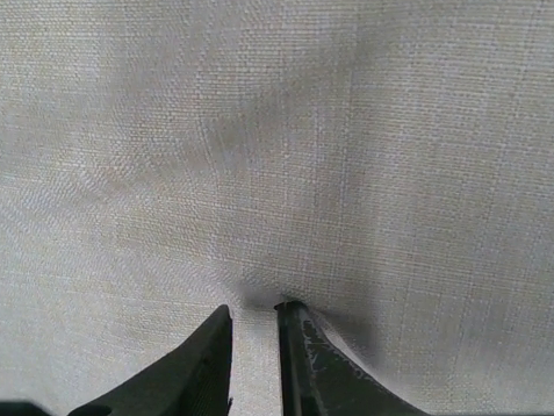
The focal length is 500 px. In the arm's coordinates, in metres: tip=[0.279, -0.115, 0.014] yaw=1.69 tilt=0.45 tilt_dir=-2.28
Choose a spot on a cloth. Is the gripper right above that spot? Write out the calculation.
Cloth: at (434, 137)
Going straight down, the gripper lands at: (269, 303)
Offset right in the picture: about 0.041 m
Offset up in the picture: about 0.057 m
Picture right, in the arm's axes = (cos(yaw), sin(yaw)) = (cos(1.69), sin(1.69)) = (-0.119, 0.993)
Picture up, in the arm's axes = (-sin(yaw), cos(yaw)) = (-0.993, -0.119)
Move = offset right * picture right + offset up * picture up = 0.041 * (-0.119, 0.993) + 0.057 * (-0.993, -0.119) = (-0.061, 0.034) m
Target = tip + move = (0.279, -0.115) + (-0.061, 0.034) = (0.218, -0.081) m
Length of the move = sqrt((-0.061)^2 + 0.034^2) = 0.070 m
Lined up (within 0.02 m)? 0.070 >= 0.02, so no
